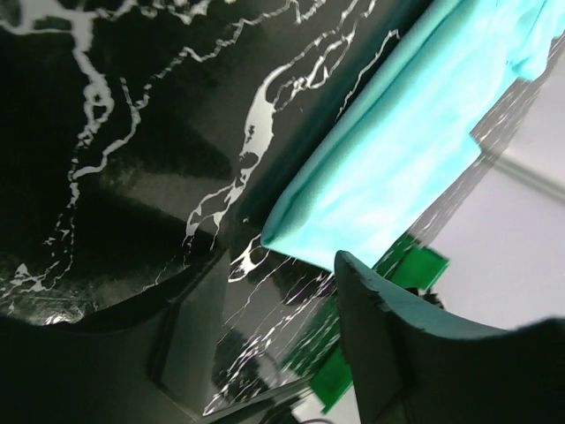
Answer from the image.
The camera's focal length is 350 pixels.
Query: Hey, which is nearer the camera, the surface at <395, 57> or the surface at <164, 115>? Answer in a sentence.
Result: Of the surface at <395, 57> and the surface at <164, 115>, the shallower in depth is the surface at <164, 115>.
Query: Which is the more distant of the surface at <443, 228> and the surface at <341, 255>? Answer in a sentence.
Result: Checking the surface at <443, 228> against the surface at <341, 255>, the farther from the camera turns out to be the surface at <443, 228>.
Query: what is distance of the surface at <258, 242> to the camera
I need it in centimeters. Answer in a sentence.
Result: The z-distance from the camera to the surface at <258, 242> is 17.2 cm.
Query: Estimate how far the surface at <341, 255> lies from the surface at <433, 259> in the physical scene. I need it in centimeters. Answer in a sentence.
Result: The distance from the surface at <433, 259> to the surface at <341, 255> is 52.0 cm.
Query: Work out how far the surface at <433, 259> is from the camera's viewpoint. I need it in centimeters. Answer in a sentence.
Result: From the viewpoint of this photo, the surface at <433, 259> is 59.5 cm away.
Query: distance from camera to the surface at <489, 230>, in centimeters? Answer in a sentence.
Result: Relative to the camera, the surface at <489, 230> sits at a depth of 85.4 cm.
